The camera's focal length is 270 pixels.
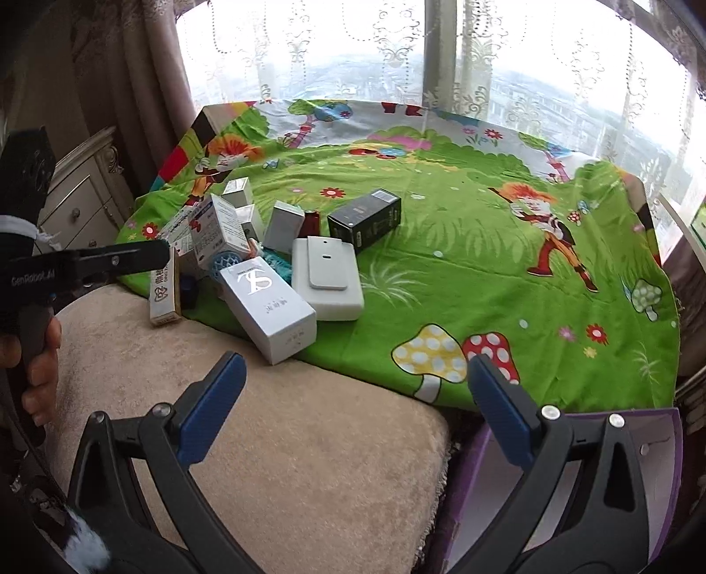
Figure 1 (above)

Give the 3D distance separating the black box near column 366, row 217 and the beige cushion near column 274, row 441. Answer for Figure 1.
~0.227 metres

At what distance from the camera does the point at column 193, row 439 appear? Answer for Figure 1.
~0.061 metres

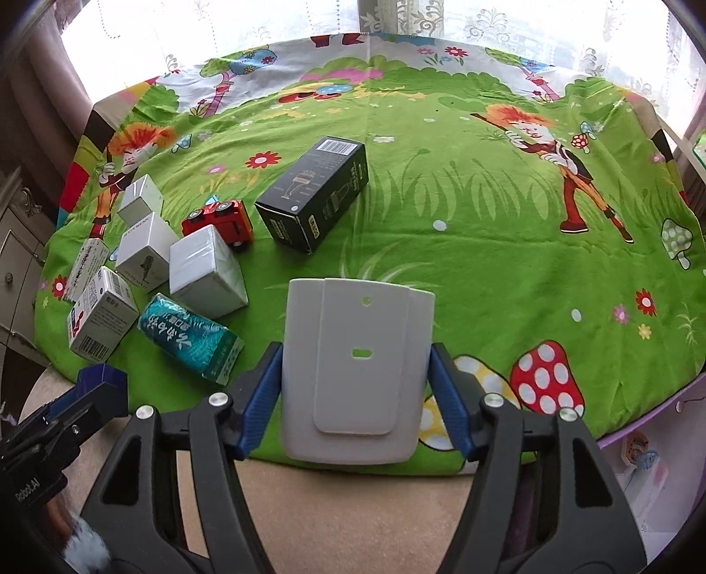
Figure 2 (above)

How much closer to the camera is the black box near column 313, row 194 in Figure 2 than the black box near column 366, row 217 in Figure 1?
0.124 metres

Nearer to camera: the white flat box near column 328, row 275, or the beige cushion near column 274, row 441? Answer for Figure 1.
The beige cushion

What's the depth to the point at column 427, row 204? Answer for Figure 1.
~0.371 metres

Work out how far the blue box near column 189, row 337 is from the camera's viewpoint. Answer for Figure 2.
~0.129 metres

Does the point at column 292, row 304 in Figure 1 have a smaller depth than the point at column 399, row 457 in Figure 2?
No

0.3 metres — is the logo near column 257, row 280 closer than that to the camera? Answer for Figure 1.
Yes

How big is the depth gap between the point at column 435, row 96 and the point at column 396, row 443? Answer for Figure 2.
~0.227 metres

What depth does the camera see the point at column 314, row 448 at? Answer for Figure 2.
~0.091 metres

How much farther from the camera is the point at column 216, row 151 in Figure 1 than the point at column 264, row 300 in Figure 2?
0.302 metres

